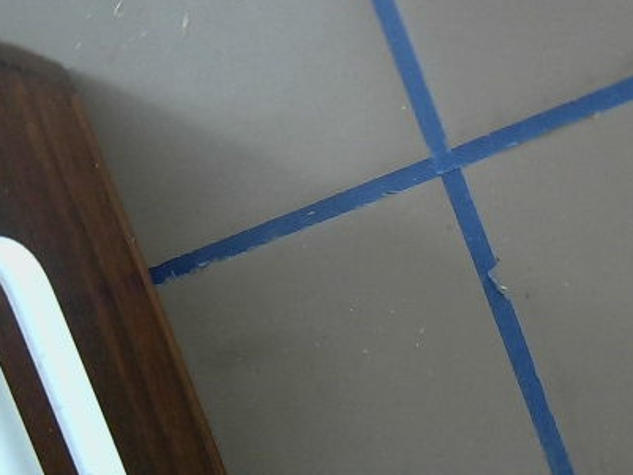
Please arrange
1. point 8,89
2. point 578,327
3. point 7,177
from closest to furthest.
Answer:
point 7,177
point 8,89
point 578,327

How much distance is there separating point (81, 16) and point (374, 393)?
237 millimetres

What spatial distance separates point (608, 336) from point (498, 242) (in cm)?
6.6

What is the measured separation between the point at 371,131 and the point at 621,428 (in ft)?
0.593

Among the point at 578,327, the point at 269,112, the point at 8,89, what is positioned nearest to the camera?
the point at 8,89

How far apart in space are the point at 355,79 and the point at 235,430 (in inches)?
7.20

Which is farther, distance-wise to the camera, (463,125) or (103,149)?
(103,149)

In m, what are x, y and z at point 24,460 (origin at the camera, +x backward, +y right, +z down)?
(-0.221, -0.089, 0.068)

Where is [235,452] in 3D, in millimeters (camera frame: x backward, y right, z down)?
(-369, -41, 110)

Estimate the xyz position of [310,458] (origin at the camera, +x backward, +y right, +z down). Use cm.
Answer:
(-36.2, -0.3, 11.1)

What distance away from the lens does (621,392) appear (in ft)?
1.090

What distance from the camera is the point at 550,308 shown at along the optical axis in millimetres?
337

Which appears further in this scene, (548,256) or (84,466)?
(548,256)

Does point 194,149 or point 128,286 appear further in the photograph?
point 194,149

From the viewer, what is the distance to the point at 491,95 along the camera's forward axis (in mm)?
338

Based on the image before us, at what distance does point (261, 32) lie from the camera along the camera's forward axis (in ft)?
1.171

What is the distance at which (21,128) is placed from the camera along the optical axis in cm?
30.5

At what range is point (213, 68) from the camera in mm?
362

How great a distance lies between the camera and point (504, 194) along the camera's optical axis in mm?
339

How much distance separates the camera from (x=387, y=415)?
354 millimetres

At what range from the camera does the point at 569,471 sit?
33.8 cm

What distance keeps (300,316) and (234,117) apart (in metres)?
0.102

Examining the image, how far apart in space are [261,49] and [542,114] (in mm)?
135
